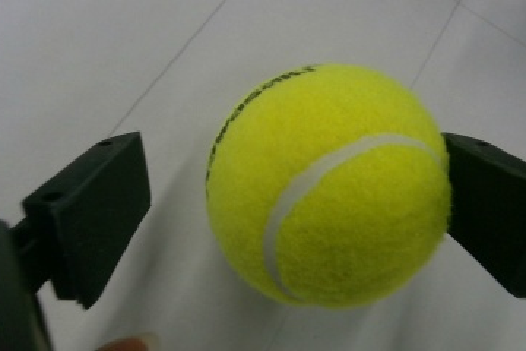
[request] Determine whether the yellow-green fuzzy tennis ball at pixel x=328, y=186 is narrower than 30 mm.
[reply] No
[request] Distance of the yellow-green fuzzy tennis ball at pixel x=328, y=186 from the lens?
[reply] 2.4 in
